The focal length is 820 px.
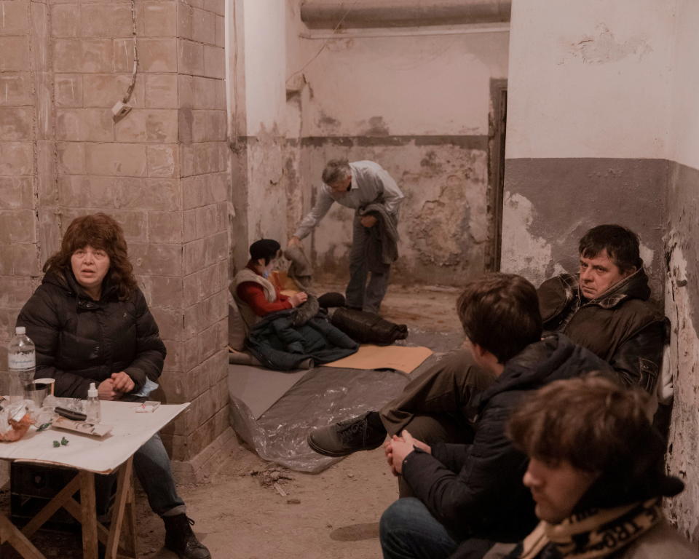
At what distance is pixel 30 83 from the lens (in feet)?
13.5

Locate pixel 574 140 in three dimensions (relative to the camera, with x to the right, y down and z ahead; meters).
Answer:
(1.06, -0.65, 3.86)

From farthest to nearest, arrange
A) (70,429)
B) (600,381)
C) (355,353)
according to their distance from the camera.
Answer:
(355,353)
(70,429)
(600,381)

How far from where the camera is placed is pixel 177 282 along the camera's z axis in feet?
13.7

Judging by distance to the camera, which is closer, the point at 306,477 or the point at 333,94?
the point at 306,477

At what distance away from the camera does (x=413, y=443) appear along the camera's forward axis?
2674mm

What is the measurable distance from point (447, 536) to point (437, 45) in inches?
266

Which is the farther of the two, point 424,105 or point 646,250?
point 424,105

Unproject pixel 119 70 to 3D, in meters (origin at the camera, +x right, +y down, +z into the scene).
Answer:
(-1.14, -1.04, 4.08)

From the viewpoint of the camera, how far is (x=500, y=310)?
2.39 metres

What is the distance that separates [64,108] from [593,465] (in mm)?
3428

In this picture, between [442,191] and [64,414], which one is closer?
[64,414]

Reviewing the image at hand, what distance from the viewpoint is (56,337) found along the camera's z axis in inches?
139

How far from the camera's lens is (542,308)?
147 inches

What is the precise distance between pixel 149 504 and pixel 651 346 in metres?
2.32

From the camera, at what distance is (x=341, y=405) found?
17.4 ft

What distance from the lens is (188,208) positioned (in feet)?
13.7

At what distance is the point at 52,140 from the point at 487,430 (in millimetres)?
2951

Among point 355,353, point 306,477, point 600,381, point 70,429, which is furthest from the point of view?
point 355,353

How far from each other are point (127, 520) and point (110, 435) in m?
0.73

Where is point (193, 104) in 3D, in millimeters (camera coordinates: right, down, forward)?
(-792, -888, 4180)

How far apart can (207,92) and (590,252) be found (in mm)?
2159

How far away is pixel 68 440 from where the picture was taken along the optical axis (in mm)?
2920
